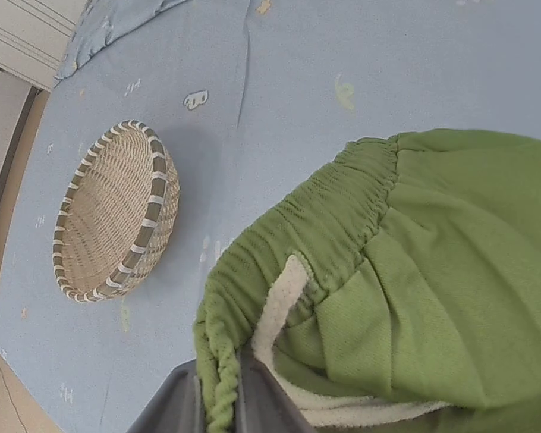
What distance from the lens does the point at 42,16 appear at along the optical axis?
109.6cm

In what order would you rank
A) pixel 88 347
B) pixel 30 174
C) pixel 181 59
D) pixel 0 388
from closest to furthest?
pixel 88 347
pixel 181 59
pixel 30 174
pixel 0 388

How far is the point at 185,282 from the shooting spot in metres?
0.37

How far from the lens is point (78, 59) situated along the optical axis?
79.4cm

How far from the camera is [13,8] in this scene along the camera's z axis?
1.00m

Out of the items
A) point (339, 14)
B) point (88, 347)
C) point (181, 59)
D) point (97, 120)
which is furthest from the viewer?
point (97, 120)

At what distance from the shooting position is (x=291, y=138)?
0.35 m

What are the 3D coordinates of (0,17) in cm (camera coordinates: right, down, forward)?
(-137.0, -106.2, 103.0)

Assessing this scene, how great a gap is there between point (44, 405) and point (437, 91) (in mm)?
823

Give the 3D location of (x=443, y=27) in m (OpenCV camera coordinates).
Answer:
(0.202, -0.204, 0.294)

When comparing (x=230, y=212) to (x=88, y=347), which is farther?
(x=88, y=347)

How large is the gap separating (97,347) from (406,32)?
617 millimetres

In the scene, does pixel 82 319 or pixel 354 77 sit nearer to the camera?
pixel 354 77

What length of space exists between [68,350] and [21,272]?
360mm

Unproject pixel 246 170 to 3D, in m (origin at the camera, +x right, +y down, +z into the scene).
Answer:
(-0.029, -0.056, 0.372)

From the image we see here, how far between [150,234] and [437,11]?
419 mm

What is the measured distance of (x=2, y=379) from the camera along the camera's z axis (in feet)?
5.39

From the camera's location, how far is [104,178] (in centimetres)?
48.9

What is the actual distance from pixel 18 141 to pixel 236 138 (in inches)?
129.38

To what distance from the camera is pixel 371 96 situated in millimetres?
319

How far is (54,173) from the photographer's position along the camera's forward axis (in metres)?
0.68

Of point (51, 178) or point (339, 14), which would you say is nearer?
point (339, 14)

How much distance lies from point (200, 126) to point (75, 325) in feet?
1.37
